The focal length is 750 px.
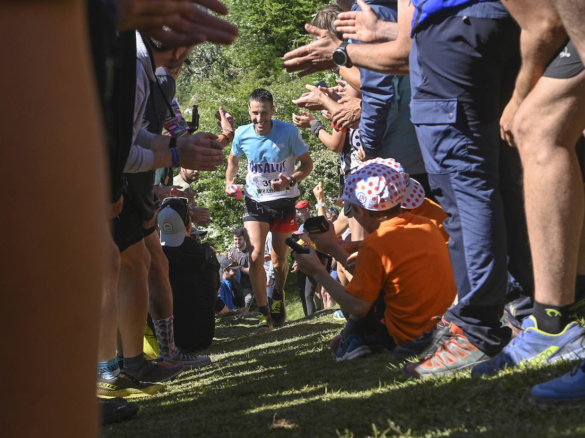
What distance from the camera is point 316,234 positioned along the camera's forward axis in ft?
15.4

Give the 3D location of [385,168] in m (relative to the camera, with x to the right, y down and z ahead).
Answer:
(0.53, -0.29, 4.27)

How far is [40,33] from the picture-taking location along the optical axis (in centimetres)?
82

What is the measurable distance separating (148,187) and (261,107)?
4.53m

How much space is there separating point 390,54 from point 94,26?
2.50 metres

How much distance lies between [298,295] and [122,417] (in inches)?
551

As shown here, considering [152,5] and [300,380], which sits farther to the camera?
[300,380]

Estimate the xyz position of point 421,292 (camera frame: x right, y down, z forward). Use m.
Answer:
(0.68, 0.38, 3.91)

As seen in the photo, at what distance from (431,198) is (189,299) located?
2.35 meters

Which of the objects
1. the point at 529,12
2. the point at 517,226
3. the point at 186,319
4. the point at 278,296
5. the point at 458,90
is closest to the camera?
the point at 529,12

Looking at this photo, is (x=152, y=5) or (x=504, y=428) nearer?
(x=152, y=5)

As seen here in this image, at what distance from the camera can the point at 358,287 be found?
13.3 feet

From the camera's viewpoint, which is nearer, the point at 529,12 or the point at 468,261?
the point at 529,12

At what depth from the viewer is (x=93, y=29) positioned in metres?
1.06

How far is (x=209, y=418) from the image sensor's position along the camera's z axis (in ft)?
9.14

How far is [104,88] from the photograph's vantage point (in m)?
1.14

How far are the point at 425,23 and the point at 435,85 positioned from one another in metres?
0.27

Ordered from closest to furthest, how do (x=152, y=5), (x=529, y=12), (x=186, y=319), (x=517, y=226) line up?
(x=152, y=5)
(x=529, y=12)
(x=517, y=226)
(x=186, y=319)

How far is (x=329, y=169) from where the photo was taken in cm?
1987

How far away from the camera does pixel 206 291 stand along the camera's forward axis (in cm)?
668

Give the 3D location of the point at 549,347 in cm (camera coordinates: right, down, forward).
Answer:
(85, 43, 246)

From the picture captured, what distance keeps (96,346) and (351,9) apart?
4215 mm

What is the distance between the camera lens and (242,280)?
15651 millimetres
